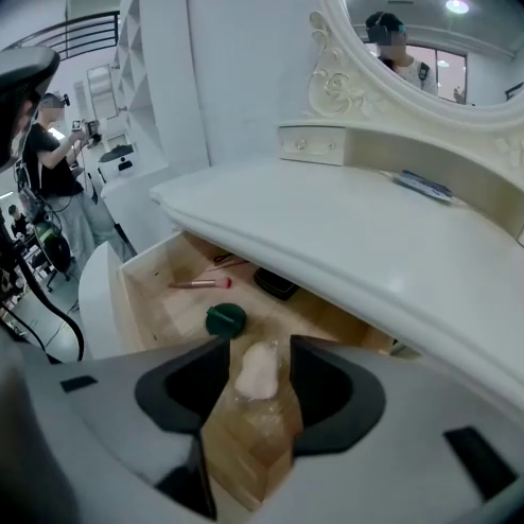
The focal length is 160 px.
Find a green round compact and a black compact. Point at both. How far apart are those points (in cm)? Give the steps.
Green round compact: at (225, 318), depth ≈ 19.4 cm
Black compact: at (277, 284), depth ≈ 22.9 cm
Offset across the image ≈ 7.9 cm
Depth offset = 22.9 - 19.4 = 3.5 cm
Distance = √(offset across the image² + depth offset²) = √(7.9² + 3.5²) = 8.6 cm
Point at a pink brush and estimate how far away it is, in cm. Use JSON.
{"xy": [197, 284], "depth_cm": 25.2}
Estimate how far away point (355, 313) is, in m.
0.081
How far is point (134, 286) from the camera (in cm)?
20.7
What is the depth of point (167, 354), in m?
0.069
